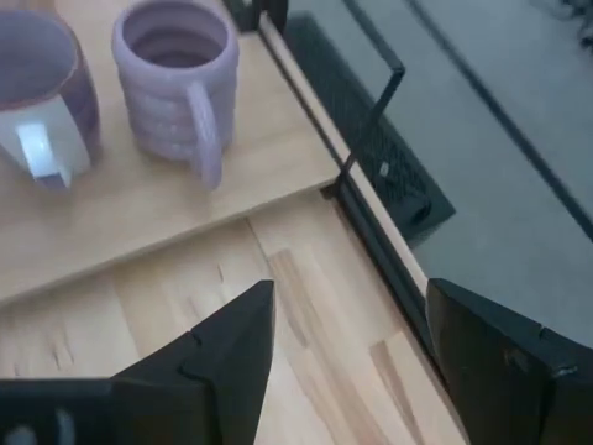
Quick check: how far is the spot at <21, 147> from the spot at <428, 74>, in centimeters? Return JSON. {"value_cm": 184.8}
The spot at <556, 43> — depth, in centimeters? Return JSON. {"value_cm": 210.5}
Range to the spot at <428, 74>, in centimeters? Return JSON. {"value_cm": 181.3}
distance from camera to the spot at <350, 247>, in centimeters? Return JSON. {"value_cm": 40.2}
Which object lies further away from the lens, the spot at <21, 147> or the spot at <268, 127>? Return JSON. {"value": "spot at <268, 127>"}
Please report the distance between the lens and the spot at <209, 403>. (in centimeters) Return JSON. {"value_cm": 5.9}
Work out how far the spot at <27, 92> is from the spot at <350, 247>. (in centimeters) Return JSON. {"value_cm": 30.0}
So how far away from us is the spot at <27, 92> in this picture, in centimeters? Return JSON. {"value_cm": 30.8}
